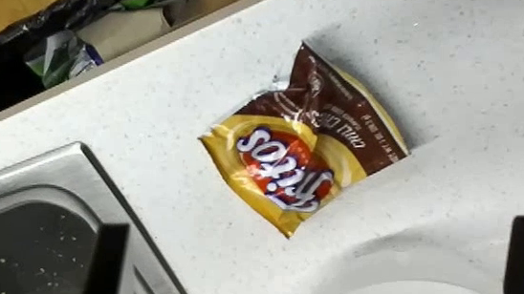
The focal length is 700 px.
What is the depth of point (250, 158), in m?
0.532
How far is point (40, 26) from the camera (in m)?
1.020
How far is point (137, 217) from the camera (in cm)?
62.5
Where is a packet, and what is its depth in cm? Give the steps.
Position in the image: (312, 136)
Edge pixels: (244, 200), (365, 89)
Apparent size = √((365 − 244)² + (200 − 89)²) = 164 px
Physical size ≈ 12.2 cm
Distance from the camera = focal length × physical size / apparent size = 700 × 12.2 / 164 = 52.1 cm
